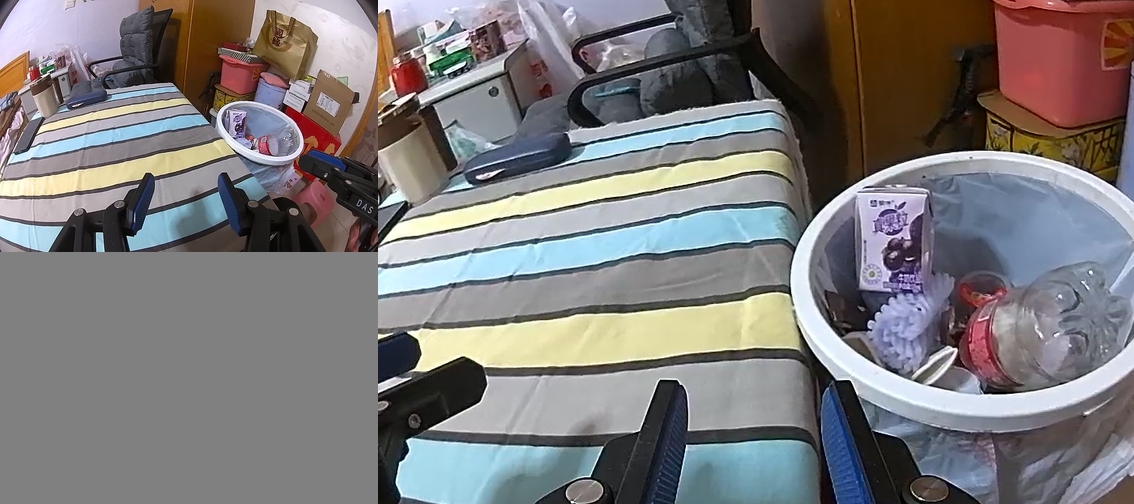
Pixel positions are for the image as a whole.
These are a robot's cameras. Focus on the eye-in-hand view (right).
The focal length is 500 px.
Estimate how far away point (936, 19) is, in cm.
68.1
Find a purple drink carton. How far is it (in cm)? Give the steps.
Position in the image: (894, 239)
Edge pixels: (856, 242), (932, 240)
Size in the image = sqrt((932 - 856)**2 + (242 - 240)**2) = 76 px
True size ~ 5.2 cm
Depth = focal length * true size / size in the image = 500 * 5.2 / 76 = 34.2 cm
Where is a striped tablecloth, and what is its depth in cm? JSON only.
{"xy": [598, 263], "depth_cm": 36.7}
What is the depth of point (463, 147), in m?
0.93
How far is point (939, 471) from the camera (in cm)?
24.3
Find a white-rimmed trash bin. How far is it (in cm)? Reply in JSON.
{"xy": [988, 421], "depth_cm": 19.2}
